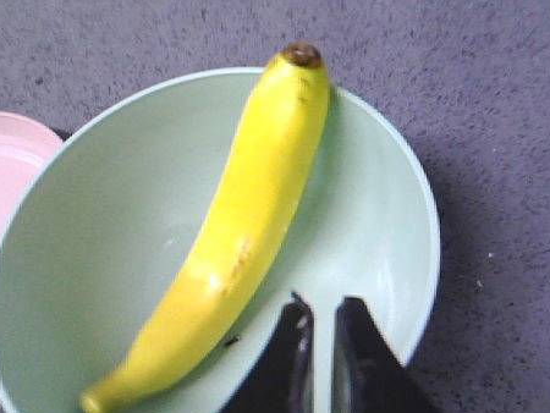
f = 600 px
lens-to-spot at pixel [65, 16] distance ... 49.5cm
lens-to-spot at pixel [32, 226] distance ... 28.8cm
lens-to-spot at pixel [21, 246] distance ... 28.4cm
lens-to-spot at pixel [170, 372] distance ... 28.7cm
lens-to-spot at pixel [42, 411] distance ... 24.9cm
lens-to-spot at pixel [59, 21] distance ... 49.3cm
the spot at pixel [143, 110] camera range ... 30.2cm
